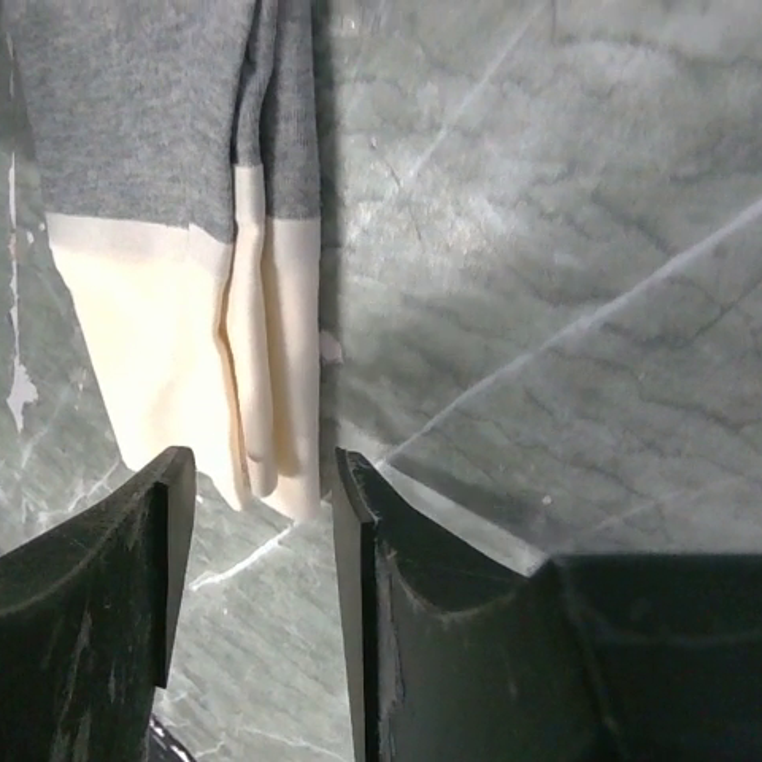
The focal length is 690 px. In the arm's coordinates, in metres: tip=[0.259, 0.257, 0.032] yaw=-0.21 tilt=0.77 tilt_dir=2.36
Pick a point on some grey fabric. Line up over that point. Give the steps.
Grey fabric: pixel (157, 103)
Where the gripper would land: (310, 433)
Offset right in the image ≈ -0.034 m
Offset up in the image ≈ 0.070 m
Image right, in the arm's axes = (cos(yaw), sin(yaw)) = (cos(-0.21), sin(-0.21)) = (0.978, -0.208)
Image up, in the arm's axes = (-sin(yaw), cos(yaw)) = (0.208, 0.978)
Move = offset right × image right + offset up × image up = -0.034 × (0.978, -0.208) + 0.070 × (0.208, 0.978) = (-0.019, 0.076) m
Goal = tip + move = (0.259, 0.257) + (-0.019, 0.076) = (0.240, 0.333) m
Distance to move = √((-0.019)² + 0.076²) = 0.078 m
Lined up already (within 0.02 m)? 0.078 ≥ 0.02, so no
